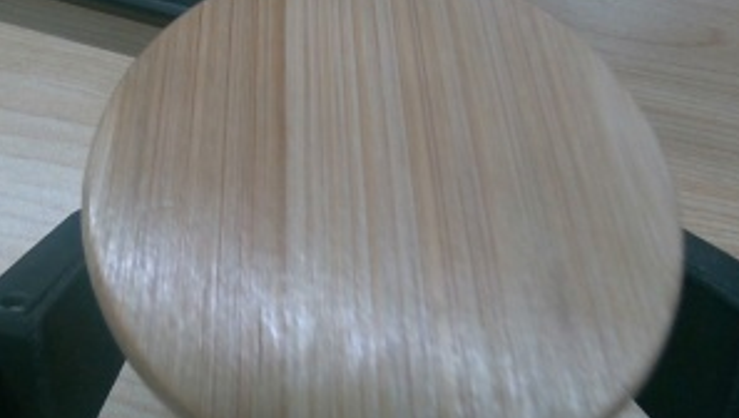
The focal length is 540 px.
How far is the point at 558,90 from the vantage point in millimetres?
70

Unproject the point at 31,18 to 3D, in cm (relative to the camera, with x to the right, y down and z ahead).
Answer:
(-11.4, -6.4, 16.8)

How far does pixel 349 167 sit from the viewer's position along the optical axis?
6.1 centimetres

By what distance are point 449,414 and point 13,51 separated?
17.9 cm

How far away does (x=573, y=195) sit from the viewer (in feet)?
0.208

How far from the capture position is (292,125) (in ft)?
0.205

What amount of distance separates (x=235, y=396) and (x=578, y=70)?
5.7 centimetres

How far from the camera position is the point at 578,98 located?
0.228ft

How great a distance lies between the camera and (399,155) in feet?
0.206

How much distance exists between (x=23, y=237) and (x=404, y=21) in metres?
0.122

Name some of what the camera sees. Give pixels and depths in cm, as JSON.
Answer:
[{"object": "round wooden lid", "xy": [379, 225], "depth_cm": 5.9}]

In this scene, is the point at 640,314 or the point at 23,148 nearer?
the point at 640,314

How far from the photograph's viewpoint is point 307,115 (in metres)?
0.063

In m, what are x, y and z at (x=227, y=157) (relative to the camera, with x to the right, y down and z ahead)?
(-0.016, -0.006, 0.059)

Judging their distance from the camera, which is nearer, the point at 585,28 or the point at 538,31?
the point at 538,31

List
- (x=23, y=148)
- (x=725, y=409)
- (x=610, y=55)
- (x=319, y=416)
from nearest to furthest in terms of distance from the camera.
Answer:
(x=319, y=416)
(x=725, y=409)
(x=23, y=148)
(x=610, y=55)

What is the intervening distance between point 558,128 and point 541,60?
1.0cm

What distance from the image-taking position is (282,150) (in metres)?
0.061
